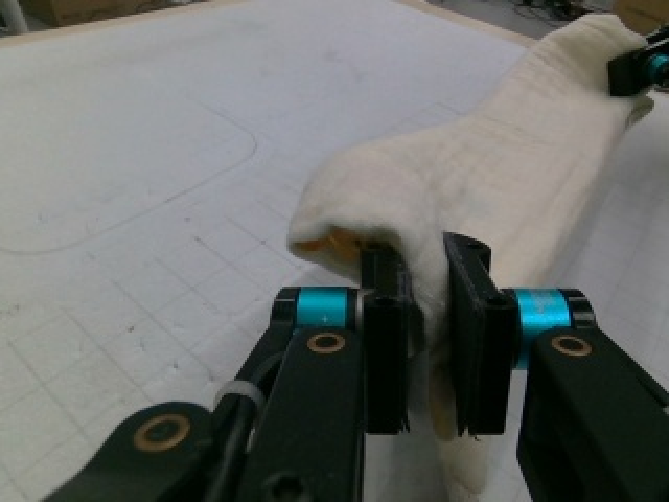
What distance separates the surface at (287, 375) from the camera? [mm] Digits only. 65
What distance separates the surface at (72, 216) from the camera? [mm] Digits only. 222
What distance separates the surface at (228, 141) from the camera? [mm] Digits only. 278
What distance separates the surface at (72, 139) from the camera? [mm] Digits only. 269
What distance separates the surface at (609, 400) from the camera? [mm] Digits only. 57
What distance separates the surface at (3, 84) from the camera? [mm] Digits only. 309
